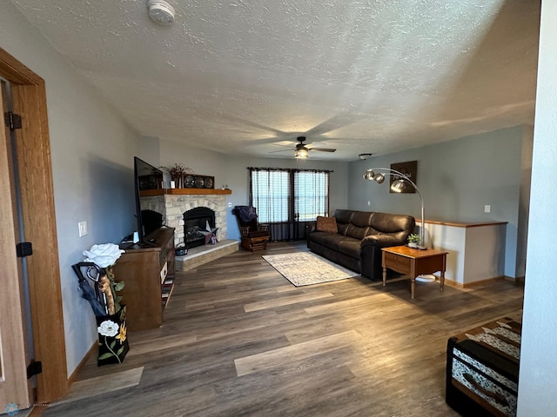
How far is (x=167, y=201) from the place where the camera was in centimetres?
424

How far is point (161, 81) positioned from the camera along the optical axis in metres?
2.06

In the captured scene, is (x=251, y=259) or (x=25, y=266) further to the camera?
(x=251, y=259)

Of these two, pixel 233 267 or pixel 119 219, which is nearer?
pixel 119 219

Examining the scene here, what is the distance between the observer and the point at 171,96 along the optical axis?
7.82ft

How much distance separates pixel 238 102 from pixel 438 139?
374 cm

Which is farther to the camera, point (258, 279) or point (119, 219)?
point (258, 279)

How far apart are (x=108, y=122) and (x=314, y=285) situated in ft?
11.0

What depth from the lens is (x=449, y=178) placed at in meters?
4.31

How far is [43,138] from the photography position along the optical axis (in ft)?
4.75

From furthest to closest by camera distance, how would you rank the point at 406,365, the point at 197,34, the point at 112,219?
the point at 112,219 > the point at 406,365 > the point at 197,34

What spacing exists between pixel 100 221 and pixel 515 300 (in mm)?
4911

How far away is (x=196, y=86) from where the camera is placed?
84.6 inches

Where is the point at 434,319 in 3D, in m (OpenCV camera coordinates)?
(1.70, 1.21, 2.52)

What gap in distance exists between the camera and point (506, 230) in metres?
3.57

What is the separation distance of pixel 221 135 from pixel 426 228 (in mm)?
3786

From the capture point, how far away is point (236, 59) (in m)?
1.71

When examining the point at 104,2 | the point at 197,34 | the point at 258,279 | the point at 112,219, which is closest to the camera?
the point at 104,2

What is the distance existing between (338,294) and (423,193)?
316cm

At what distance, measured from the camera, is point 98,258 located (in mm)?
1832

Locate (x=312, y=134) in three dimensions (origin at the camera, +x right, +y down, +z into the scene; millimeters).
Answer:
(561, -1215, 3770)

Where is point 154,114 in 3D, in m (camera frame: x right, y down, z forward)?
(-1.56, -1.19, 2.91)

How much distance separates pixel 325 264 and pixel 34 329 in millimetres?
3865
